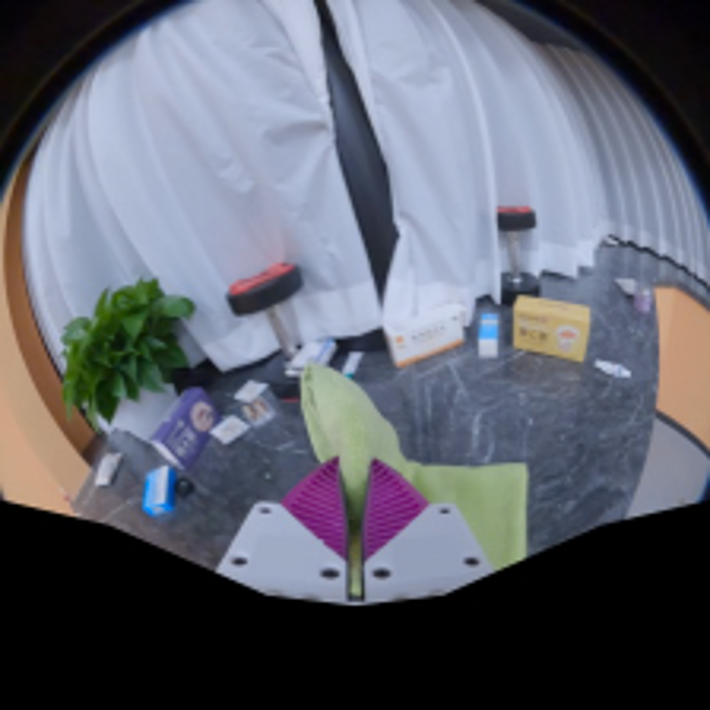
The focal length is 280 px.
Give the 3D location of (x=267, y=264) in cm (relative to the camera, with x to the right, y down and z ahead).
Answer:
(-19.3, -19.7, 57.0)

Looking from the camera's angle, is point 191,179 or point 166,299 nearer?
point 191,179

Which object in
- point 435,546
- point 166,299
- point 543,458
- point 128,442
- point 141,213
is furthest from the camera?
point 128,442

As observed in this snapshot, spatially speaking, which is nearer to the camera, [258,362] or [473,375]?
[473,375]

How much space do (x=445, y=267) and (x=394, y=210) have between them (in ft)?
0.537

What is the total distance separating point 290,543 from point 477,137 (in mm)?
722

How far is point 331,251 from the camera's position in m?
0.540

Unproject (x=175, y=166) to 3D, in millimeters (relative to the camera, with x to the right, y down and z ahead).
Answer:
(-359, -375, 360)

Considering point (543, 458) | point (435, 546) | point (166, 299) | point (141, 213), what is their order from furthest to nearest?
point (166, 299)
point (141, 213)
point (543, 458)
point (435, 546)

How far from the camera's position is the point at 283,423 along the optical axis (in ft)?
1.759

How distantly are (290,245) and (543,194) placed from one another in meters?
0.799

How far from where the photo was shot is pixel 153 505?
361 mm

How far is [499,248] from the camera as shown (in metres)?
0.664

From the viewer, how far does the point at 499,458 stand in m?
0.339

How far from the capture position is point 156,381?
18.91 inches

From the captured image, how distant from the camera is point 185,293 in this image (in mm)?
540

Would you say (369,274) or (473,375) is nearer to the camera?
(473,375)

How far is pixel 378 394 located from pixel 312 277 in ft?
0.923

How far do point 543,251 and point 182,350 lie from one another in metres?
1.119

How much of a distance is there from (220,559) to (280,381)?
38.4 cm

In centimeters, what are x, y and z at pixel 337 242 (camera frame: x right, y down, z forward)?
(-3.6, -22.4, 52.7)

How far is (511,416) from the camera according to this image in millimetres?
391

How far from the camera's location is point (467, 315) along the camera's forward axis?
0.614 meters
